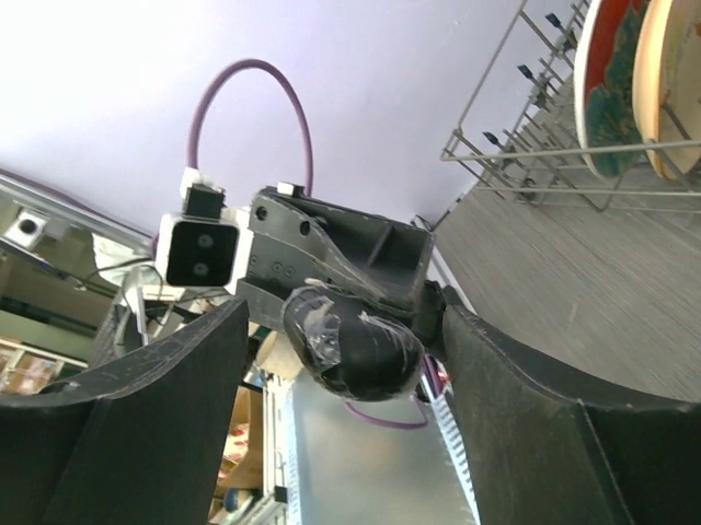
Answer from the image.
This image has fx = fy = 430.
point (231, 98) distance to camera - 66.0 centimetres
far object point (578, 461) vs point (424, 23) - Point (424, 23)
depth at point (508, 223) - 62.3 centimetres
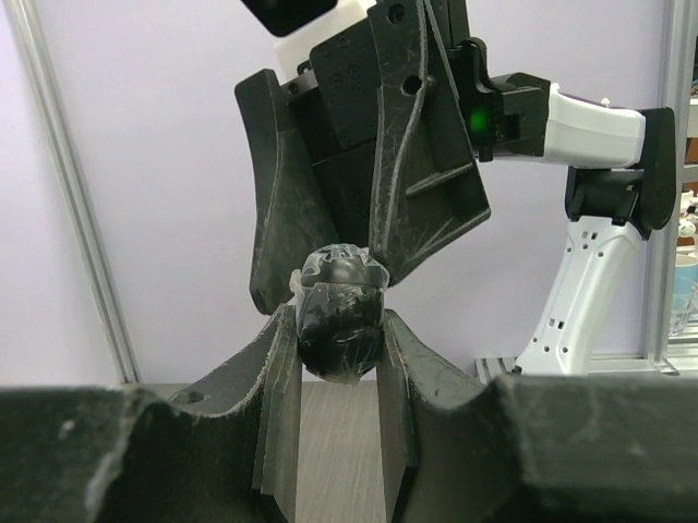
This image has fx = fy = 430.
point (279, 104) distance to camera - 20.8 centimetres
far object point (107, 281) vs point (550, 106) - Point (107, 281)
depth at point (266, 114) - 20.4 centimetres
